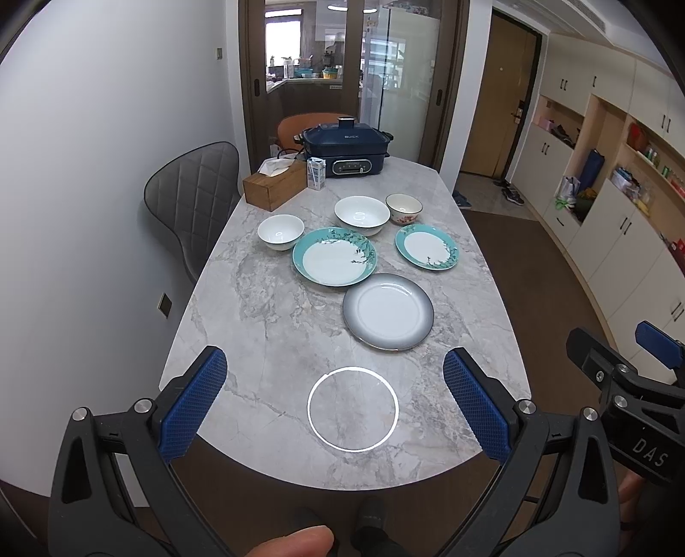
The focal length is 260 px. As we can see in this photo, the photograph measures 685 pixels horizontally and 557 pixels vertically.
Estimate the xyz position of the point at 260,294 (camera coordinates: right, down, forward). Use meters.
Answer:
(-0.168, 0.044, 0.591)

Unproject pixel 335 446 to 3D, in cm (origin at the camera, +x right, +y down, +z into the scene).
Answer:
(0.4, 28.7, 37.8)

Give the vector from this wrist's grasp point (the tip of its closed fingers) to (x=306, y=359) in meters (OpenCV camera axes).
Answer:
(-0.052, 0.127, 0.360)

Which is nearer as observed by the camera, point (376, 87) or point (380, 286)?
point (380, 286)

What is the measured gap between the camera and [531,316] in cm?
144.6

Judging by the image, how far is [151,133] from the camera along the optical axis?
30.57 inches

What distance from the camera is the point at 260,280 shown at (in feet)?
2.025

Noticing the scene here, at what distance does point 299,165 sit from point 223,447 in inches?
32.71

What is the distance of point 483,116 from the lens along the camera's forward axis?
2.314m

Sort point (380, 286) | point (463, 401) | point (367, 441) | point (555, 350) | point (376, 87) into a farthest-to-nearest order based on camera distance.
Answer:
point (376, 87) → point (555, 350) → point (380, 286) → point (367, 441) → point (463, 401)

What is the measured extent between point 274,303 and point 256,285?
69 millimetres

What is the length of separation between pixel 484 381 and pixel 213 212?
1133 millimetres

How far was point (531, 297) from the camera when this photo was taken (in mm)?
1555

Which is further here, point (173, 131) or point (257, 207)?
point (173, 131)

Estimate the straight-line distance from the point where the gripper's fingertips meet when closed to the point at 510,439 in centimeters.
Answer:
9.4

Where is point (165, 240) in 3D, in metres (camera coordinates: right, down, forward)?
(-0.768, -0.156, 1.028)

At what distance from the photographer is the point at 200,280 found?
610 millimetres

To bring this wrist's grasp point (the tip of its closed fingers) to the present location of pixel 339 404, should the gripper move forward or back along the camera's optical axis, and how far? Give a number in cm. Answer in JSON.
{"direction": "forward", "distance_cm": 30.0}

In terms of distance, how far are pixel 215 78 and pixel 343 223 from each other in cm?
141.6

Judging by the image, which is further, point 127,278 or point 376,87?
point 376,87

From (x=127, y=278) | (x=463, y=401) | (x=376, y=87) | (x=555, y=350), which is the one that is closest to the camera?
(x=463, y=401)

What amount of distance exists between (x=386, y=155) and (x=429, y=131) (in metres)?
1.198

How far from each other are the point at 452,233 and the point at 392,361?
1.589 ft

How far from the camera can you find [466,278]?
64.5 centimetres

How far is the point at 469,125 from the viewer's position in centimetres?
165.6

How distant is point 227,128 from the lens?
155.5 centimetres

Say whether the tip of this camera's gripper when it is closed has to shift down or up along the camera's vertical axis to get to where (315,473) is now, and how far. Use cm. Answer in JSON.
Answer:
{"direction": "down", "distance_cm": 28.9}
